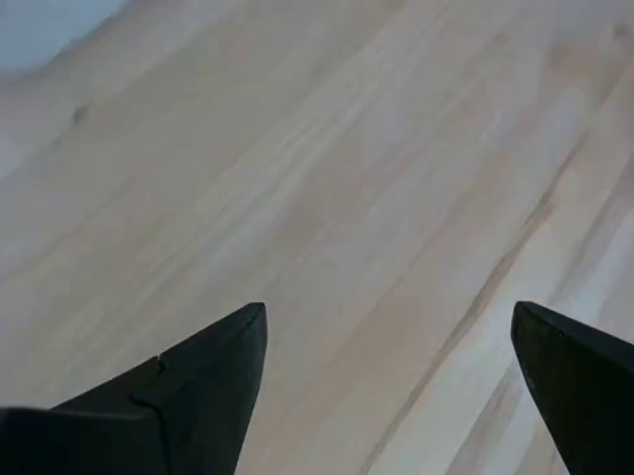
Looking from the camera, how much further away is the spot at pixel x=505, y=389 than the spot at pixel x=252, y=158 in centimetres? No need to be exact. Say it as you would aloud.

six centimetres

Could you figure out which of the spot at pixel x=168, y=41 and the spot at pixel x=542, y=246 is farther away?

the spot at pixel x=542, y=246

What is the depth value of the spot at pixel x=0, y=111 in centimetres? No need to be exact. Say it as you would aloud.

fifteen centimetres

Let me know the depth of the spot at pixel x=167, y=25. Answer in centimetres. No need to be exact. Say it as you would aloud.

seventeen centimetres

Depth estimate for the spot at pixel x=301, y=66, please. Answer in centimetres. No need to be exact. Say it as you would aloud.

twenty centimetres

